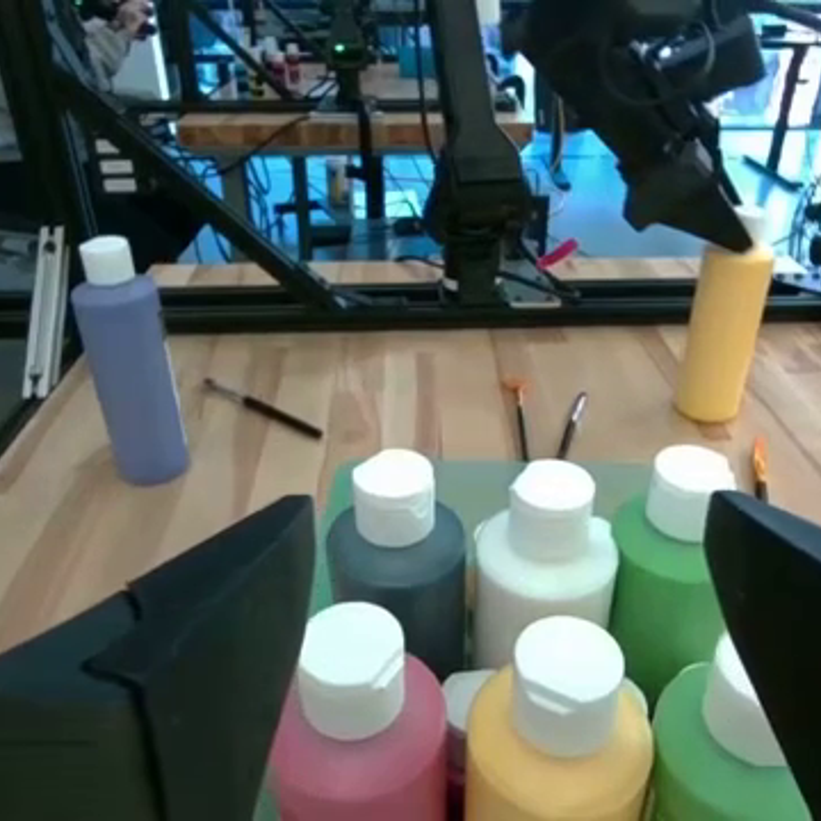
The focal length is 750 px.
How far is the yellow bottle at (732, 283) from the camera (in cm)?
55.6
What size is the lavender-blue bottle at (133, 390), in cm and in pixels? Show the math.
True size ≈ 16.5 cm
Edges: (102, 238), (152, 484)
Size in the image = √((152 - 102)² + (484 - 238)²) = 251 px
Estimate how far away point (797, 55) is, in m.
4.46
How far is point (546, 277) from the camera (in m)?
0.74
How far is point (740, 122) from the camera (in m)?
4.69
